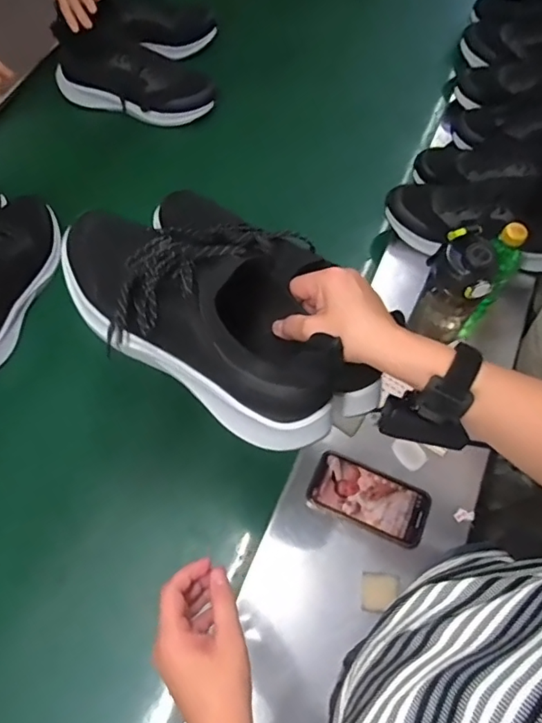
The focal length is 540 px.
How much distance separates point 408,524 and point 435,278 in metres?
0.32

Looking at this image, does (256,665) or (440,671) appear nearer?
(440,671)

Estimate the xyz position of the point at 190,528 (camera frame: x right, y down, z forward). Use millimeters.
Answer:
(-115, 239, 769)

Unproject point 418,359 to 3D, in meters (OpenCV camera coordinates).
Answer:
(0.112, -0.001, 0.409)

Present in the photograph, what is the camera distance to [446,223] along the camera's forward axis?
847 mm

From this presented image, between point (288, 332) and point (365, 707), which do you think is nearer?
point (365, 707)

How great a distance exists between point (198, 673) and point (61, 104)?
1094 millimetres

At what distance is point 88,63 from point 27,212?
0.33m

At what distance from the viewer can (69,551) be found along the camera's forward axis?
0.77 meters

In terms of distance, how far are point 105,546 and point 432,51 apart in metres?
1.18

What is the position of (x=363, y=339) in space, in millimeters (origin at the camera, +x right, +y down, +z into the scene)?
(73, -17, 420)

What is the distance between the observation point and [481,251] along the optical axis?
64.4cm

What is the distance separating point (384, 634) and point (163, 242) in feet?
1.22

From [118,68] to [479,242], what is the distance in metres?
0.74

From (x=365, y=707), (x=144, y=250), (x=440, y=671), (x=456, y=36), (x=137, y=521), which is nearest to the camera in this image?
(x=440, y=671)

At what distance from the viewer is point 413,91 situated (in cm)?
119.9

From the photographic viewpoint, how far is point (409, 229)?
86.8cm

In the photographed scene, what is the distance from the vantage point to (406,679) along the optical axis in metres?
0.32

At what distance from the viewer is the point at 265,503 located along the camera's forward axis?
79.1 cm

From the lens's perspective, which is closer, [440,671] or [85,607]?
[440,671]

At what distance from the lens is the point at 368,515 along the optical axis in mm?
691

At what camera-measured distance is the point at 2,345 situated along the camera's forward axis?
30.64 inches

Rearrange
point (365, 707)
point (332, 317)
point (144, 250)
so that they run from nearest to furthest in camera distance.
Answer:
1. point (365, 707)
2. point (332, 317)
3. point (144, 250)
